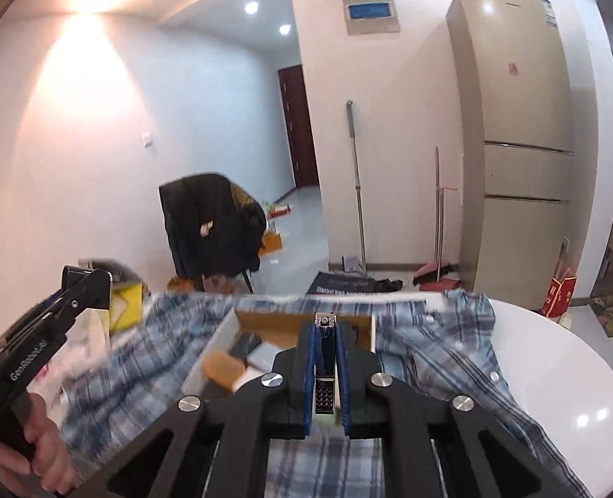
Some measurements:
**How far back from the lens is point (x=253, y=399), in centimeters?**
6.8 cm, roughly.

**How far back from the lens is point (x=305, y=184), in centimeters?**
458.3 cm, roughly.

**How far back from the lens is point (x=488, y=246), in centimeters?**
111.1 cm, roughly.

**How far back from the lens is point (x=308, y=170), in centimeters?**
445.1 cm, roughly.

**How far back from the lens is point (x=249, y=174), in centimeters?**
326.3 cm, roughly.

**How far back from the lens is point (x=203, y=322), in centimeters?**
48.1 cm, roughly.

